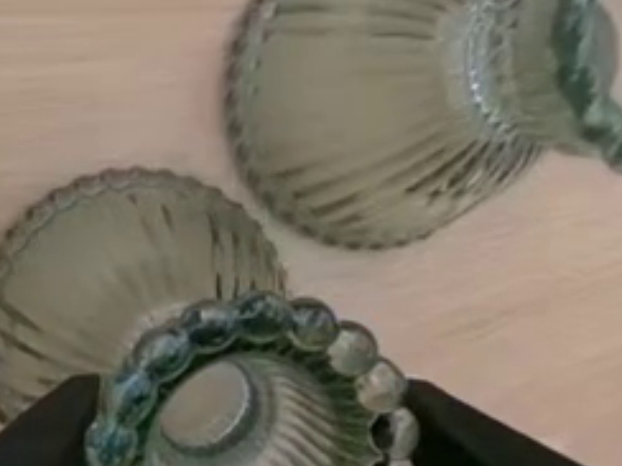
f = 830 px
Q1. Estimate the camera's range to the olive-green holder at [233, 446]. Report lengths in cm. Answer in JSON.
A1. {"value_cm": 10.9}

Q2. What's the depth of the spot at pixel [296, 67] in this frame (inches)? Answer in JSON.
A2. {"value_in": 6.8}

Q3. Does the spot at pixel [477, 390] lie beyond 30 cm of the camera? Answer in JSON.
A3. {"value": false}

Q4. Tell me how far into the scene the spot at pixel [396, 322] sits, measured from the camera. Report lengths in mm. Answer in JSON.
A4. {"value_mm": 202}

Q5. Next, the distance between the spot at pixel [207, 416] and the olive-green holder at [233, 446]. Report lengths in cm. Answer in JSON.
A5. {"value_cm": 0.5}

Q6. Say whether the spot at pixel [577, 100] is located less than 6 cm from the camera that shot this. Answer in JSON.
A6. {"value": false}

